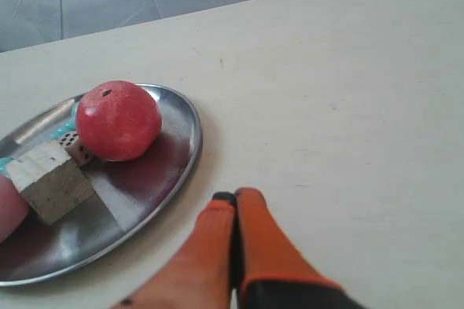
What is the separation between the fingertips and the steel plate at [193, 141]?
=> 0.286 meters
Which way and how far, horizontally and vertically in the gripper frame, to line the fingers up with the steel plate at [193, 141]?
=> left: 0.042 meters, down: 0.092 meters
